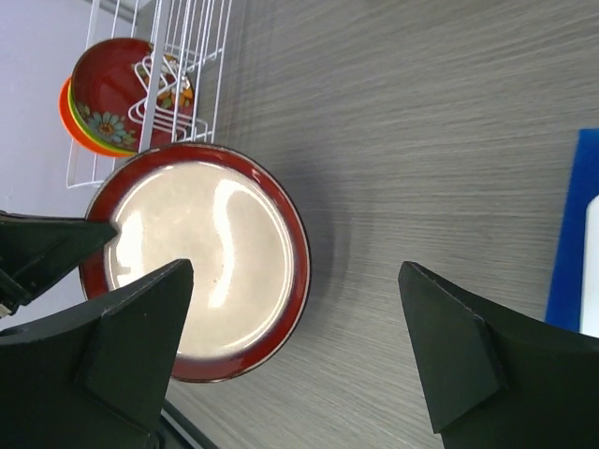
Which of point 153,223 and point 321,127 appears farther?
point 321,127

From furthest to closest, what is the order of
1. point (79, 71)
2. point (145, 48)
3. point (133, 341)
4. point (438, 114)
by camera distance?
point (145, 48), point (79, 71), point (438, 114), point (133, 341)

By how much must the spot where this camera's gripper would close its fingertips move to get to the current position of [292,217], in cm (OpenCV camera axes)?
(-0.4, -2.3, 13.4)

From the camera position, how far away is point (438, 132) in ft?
0.893

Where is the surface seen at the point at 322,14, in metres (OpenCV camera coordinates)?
(0.022, -0.217, 0.377)

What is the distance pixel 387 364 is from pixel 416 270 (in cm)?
18.0

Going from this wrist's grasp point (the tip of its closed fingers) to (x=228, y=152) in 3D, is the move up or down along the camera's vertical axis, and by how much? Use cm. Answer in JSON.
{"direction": "up", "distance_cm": 7.4}

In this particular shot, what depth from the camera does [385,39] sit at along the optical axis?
31.6 centimetres

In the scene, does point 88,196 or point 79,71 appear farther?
point 88,196

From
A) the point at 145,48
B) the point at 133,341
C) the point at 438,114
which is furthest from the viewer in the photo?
the point at 145,48

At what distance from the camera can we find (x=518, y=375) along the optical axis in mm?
68

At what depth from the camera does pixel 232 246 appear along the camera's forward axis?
0.998ft

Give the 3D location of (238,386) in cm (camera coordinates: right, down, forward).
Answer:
(-7.0, 18.1, 40.5)

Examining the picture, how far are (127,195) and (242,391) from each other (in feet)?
0.784

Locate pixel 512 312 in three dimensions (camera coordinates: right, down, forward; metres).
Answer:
(0.053, 0.022, 0.091)

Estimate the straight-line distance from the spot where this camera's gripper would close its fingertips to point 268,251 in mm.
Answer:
150

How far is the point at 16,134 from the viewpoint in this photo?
67.6 cm

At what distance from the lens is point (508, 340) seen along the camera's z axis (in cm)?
7.1

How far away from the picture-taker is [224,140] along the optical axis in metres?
0.481

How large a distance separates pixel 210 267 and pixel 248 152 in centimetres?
18.0

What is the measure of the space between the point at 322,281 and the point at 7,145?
26.80 inches

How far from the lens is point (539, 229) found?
21.9 centimetres

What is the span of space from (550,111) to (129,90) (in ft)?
1.646

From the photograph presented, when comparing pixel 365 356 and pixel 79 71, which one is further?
pixel 79 71

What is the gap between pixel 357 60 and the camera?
33.6 centimetres

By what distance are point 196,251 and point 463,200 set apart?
0.214 metres

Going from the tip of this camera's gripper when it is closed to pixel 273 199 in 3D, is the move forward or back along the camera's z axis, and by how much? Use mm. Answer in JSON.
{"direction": "forward", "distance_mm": 139}
